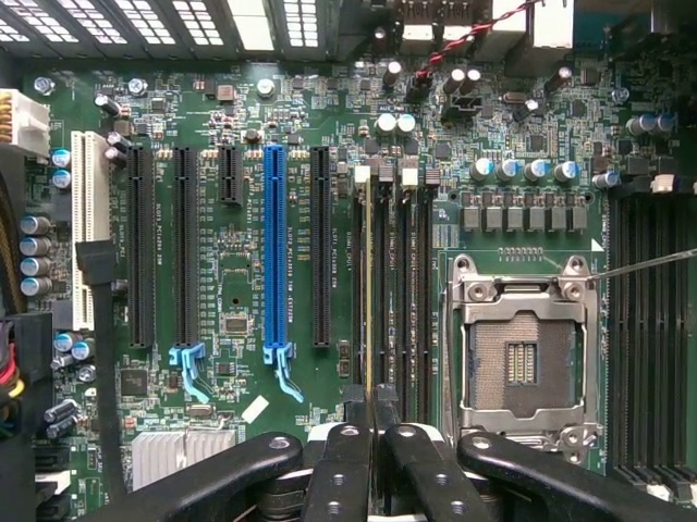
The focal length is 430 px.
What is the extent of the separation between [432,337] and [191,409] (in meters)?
0.120

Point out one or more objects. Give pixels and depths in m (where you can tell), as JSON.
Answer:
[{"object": "ram", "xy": [368, 284]}, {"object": "processor socket", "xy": [522, 353], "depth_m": 0.206}]

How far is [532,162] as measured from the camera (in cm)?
20.1

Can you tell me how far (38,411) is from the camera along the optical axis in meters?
0.187

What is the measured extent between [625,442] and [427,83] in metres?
0.198

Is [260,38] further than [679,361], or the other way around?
[679,361]

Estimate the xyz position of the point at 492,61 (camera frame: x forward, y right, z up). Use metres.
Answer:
(0.205, 0.070, 0.099)

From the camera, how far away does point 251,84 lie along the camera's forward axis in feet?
0.663

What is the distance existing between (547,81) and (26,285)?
26.2cm

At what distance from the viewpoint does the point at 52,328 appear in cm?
19.6

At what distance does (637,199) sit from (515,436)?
5.09 inches

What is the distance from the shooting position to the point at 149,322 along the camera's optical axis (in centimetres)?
19.6

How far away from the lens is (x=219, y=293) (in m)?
0.202

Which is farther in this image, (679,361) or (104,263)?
(679,361)

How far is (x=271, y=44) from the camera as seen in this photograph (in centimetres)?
18.9

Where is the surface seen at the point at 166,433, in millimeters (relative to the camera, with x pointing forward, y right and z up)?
(199, -85, -78)

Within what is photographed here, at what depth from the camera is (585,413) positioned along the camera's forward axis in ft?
0.682
